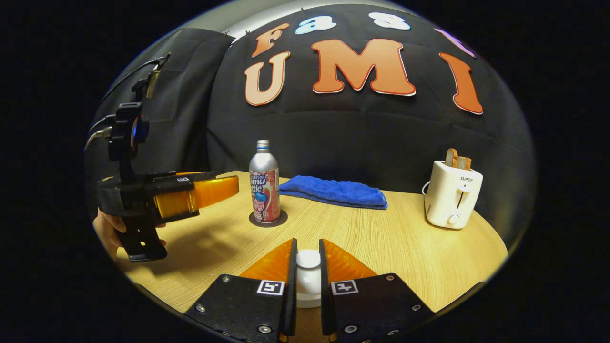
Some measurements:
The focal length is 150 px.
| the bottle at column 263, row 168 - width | 58 mm |
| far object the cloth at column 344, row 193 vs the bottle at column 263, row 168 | the cloth |
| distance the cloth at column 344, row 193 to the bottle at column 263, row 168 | 275 mm |
